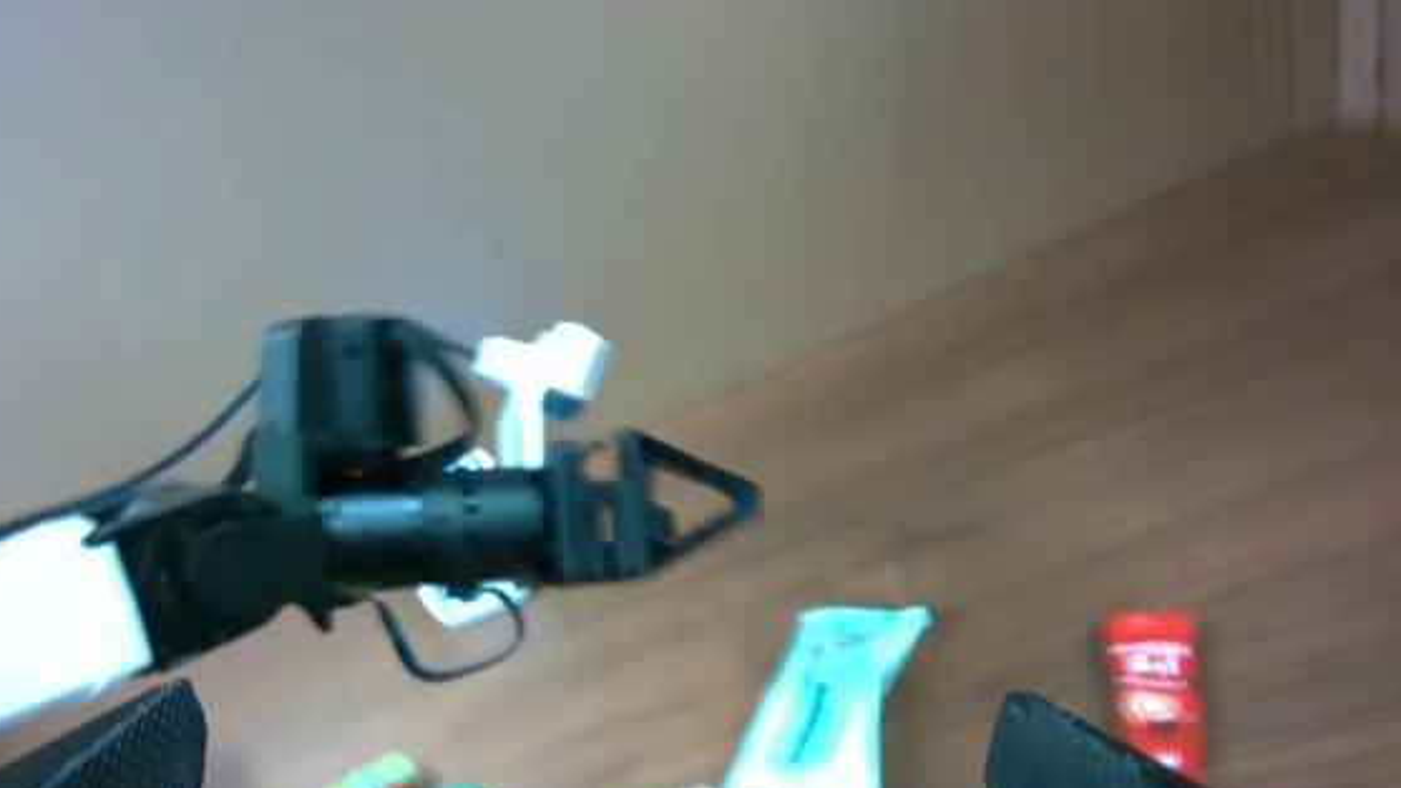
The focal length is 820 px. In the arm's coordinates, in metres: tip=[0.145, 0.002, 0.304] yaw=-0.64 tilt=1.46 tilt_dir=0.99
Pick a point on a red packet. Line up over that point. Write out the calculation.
Red packet: at (1148, 640)
Going straight down, the gripper lands: below the image
Error right in the image ≈ 0.137 m
Error up in the image ≈ 0.213 m
Image right, in the arm's axes = (cos(yaw), sin(yaw)) = (cos(-0.64), sin(-0.64)) = (0.802, -0.597)
Image up, in the arm's axes = (-sin(yaw), cos(yaw)) = (0.597, 0.802)
Move = error right × image right + error up × image up = 0.137 × (0.802, -0.597) + 0.213 × (0.597, 0.802) = (0.237, 0.089) m
Target = tip + move = (0.145, 0.002) + (0.237, 0.089) = (0.382, 0.091) m
Distance to move = √(0.237² + 0.089²) = 0.253 m
Lined up before moving (within 0.02 m)? 0.253 ≥ 0.02, so no
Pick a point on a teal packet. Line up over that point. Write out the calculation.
Teal packet: at (808, 769)
Going straight down, the gripper lands: below the image
Error right in the image ≈ -0.032 m
Error up in the image ≈ 0.189 m
Image right, in the arm's axes = (cos(yaw), sin(yaw)) = (cos(-0.64), sin(-0.64)) = (0.802, -0.597)
Image up, in the arm's axes = (-sin(yaw), cos(yaw)) = (0.597, 0.802)
Move = error right × image right + error up × image up = -0.032 × (0.802, -0.597) + 0.189 × (0.597, 0.802) = (0.087, 0.171) m
Target = tip + move = (0.145, 0.002) + (0.087, 0.171) = (0.232, 0.173) m
Distance to move = √(0.087² + 0.171²) = 0.192 m
Lined up before moving (within 0.02 m)? 0.192 ≥ 0.02, so no
